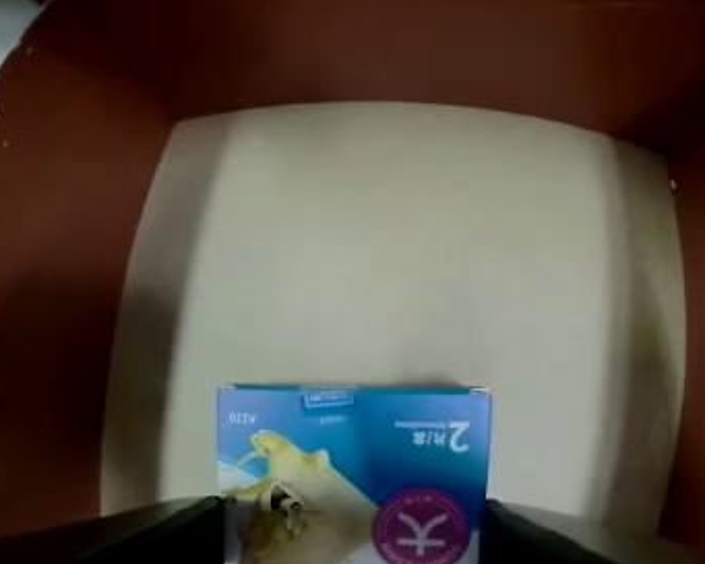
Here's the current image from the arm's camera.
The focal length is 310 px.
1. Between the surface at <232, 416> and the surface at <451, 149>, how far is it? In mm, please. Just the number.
154
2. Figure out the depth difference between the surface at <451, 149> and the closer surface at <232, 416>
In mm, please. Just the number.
73
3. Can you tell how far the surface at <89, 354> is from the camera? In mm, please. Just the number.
120
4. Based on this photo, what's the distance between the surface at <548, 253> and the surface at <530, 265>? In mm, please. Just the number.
12
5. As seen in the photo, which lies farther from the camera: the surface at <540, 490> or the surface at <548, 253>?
surface at <548, 253>
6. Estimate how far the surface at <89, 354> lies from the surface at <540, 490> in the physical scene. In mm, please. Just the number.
217
